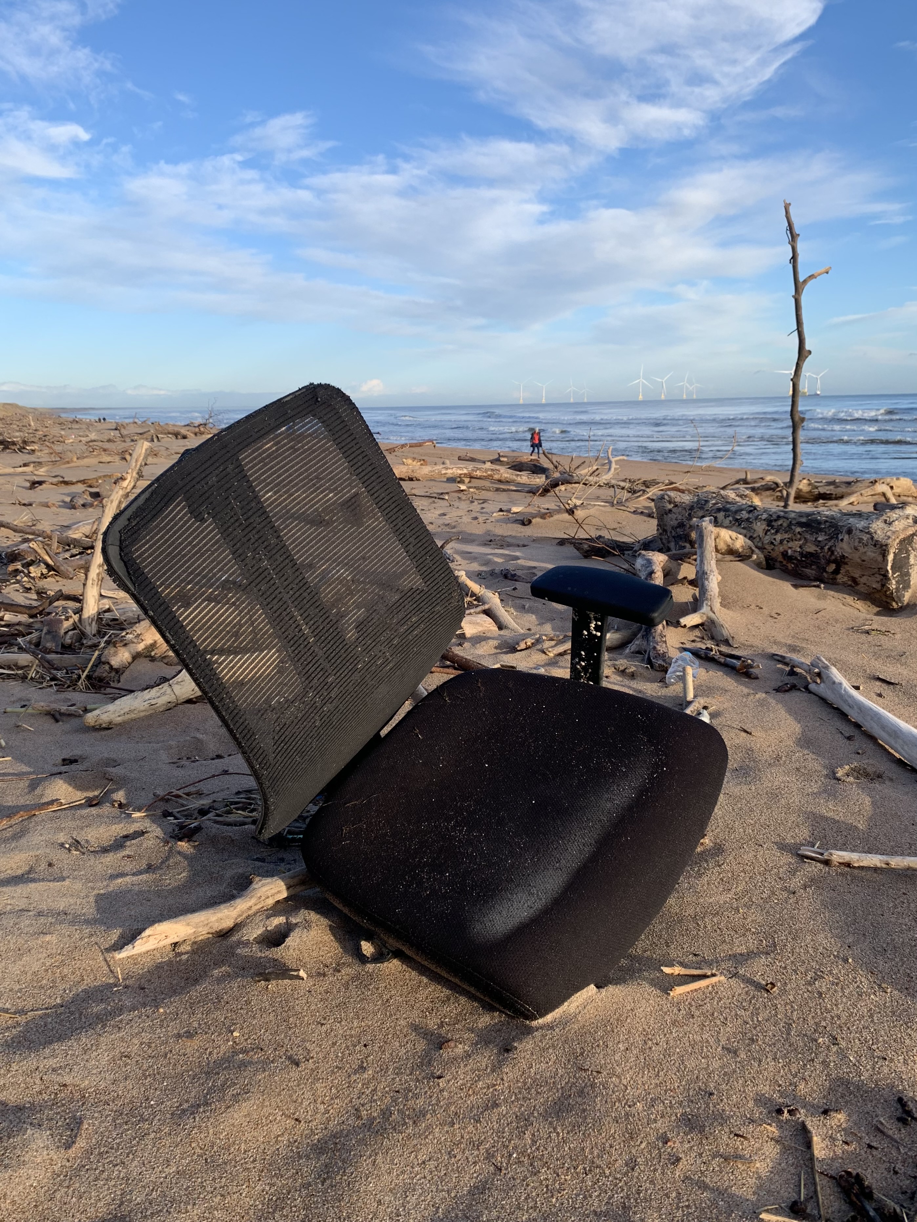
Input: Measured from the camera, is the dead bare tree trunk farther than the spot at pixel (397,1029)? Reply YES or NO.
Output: YES
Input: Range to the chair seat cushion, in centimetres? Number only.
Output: 116.8
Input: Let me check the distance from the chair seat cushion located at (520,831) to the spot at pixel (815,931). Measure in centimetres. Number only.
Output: 45.3
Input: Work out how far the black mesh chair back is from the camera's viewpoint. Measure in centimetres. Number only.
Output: 110.9
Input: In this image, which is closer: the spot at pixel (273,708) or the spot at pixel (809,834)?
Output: spot at pixel (273,708)
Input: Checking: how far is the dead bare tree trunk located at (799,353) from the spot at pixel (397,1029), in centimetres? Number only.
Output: 354.9
